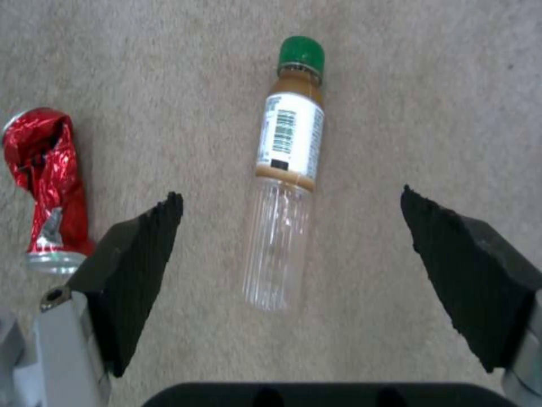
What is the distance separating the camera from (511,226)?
22.7 centimetres

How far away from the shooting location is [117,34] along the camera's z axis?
10.46 inches

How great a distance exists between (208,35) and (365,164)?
167 millimetres

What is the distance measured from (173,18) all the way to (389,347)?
0.29m

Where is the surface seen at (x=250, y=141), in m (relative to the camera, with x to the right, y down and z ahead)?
(-0.020, -0.041, 0.254)

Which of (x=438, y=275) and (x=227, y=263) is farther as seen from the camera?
(x=227, y=263)

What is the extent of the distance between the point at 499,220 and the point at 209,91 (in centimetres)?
26.4

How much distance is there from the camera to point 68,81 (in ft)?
0.89

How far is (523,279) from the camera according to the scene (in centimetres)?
7.3

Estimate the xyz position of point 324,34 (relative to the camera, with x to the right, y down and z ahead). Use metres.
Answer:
(0.045, -0.110, 0.242)

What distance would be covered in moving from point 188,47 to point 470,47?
0.814ft

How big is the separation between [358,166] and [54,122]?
28.0 centimetres

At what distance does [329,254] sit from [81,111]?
26.1 cm

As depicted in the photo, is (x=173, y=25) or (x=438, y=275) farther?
(x=173, y=25)

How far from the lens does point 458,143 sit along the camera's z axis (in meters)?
0.23

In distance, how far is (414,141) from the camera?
236mm

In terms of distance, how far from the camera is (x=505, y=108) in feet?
0.76

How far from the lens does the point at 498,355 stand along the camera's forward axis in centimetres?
7.7

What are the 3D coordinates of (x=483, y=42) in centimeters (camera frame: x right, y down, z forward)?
(17.8, -10.0, 23.3)

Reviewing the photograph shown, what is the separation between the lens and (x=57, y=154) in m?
0.25

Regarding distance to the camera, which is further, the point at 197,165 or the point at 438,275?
the point at 197,165
